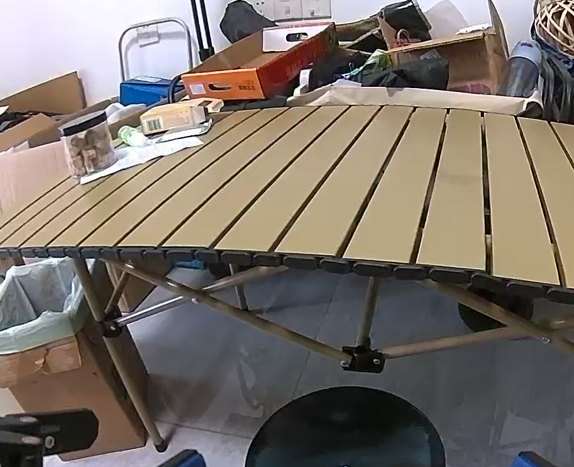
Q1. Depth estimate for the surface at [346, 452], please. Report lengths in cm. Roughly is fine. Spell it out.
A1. sixty centimetres

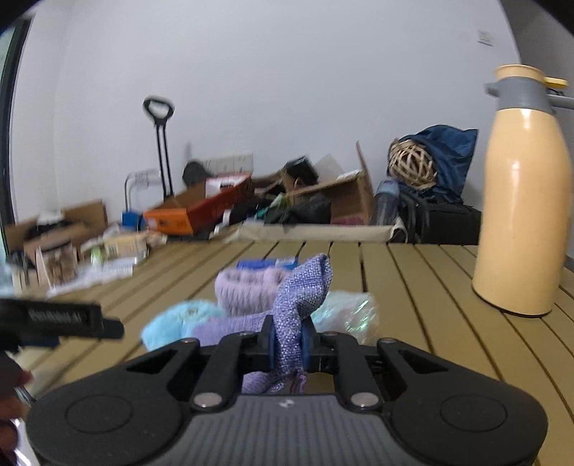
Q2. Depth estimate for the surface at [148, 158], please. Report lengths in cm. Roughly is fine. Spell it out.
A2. one hundred twenty-one centimetres

